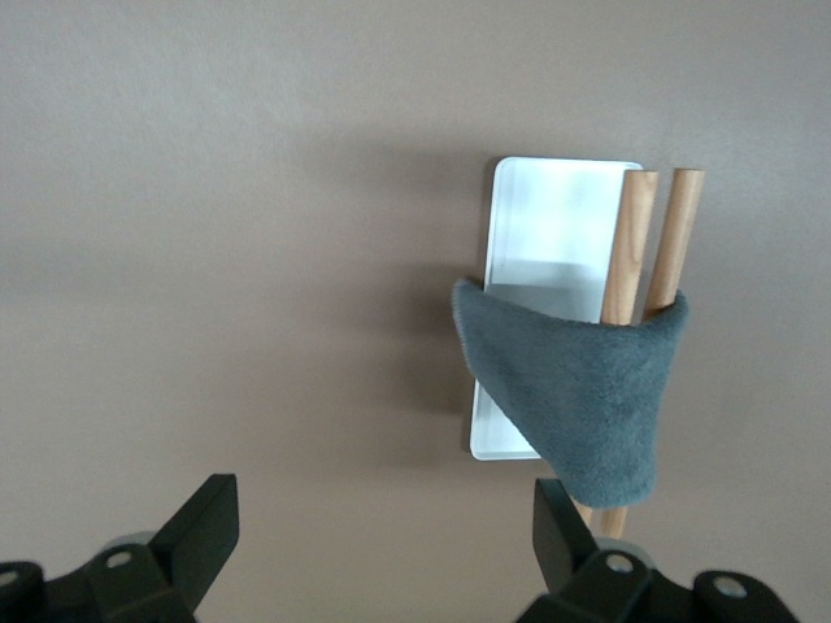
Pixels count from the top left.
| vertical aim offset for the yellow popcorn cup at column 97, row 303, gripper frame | Not in frame |
| towel position in the image | column 584, row 391 |
